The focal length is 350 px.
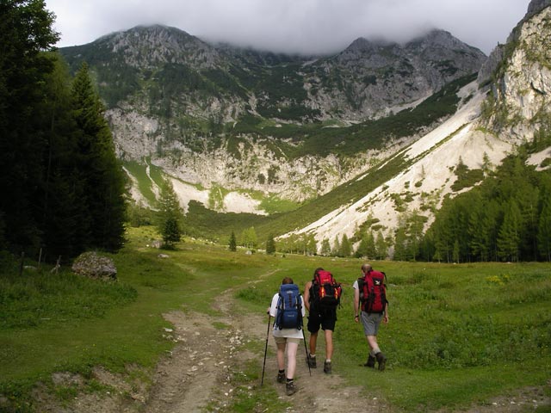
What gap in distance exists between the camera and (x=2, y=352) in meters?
10.9

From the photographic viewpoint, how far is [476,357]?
12.4 m

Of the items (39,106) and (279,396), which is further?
(39,106)

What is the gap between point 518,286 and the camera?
2452 cm

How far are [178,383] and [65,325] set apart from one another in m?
6.95

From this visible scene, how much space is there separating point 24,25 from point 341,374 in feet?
101

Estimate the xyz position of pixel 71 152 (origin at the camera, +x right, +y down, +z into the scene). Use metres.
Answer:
(-18.87, -4.97, 32.00)

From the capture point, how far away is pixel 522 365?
10750 millimetres

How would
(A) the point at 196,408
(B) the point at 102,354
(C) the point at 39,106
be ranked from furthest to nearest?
(C) the point at 39,106 > (B) the point at 102,354 > (A) the point at 196,408

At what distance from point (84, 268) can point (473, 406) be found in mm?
27737

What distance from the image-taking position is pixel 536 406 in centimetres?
775

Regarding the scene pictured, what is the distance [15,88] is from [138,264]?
86.5 ft

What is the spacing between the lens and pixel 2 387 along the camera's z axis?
8055mm

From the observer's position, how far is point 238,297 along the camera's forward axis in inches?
1283

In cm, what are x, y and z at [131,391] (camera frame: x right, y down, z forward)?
(-443, 569, 1064)

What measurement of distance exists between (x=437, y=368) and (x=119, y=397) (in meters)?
10.3

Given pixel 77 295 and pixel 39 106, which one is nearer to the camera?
pixel 77 295

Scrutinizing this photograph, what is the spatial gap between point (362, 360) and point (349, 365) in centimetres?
108

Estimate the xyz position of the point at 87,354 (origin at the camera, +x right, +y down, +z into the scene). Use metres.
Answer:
(-6.34, 4.98, 11.69)

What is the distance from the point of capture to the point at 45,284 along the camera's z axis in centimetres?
2083

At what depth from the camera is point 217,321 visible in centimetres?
2291

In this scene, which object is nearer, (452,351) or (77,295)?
(452,351)

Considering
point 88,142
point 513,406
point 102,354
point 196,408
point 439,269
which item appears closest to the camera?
point 513,406
